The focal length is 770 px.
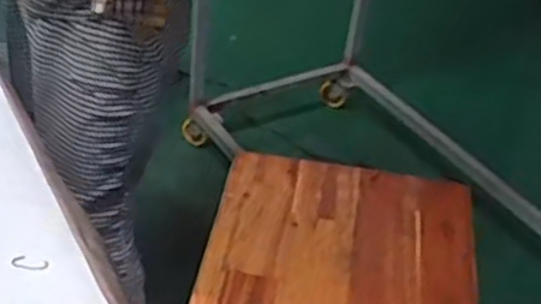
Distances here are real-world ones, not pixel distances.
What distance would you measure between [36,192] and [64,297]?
13.2 centimetres

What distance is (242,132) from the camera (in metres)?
2.233

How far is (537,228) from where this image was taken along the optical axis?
68.02 inches

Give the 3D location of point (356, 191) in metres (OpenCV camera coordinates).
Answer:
(0.108, 0.052, 1.029)

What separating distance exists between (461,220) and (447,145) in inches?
41.96

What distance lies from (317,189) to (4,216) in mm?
446

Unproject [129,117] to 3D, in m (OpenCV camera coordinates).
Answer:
(-0.200, -0.050, 1.074)

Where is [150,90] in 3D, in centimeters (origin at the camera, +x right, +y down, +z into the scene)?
(-17.0, -8.7, 108.3)

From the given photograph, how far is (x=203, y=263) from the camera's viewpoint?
862 mm

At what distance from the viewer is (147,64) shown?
103.1 centimetres

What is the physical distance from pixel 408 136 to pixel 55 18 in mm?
1247

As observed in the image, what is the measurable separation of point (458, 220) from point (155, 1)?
448 millimetres

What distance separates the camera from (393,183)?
3.331ft

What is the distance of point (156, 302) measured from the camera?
1570mm

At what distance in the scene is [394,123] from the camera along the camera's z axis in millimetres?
2102

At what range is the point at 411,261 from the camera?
0.896 m

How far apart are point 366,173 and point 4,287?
1.836 feet

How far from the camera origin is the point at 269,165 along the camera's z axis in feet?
3.355
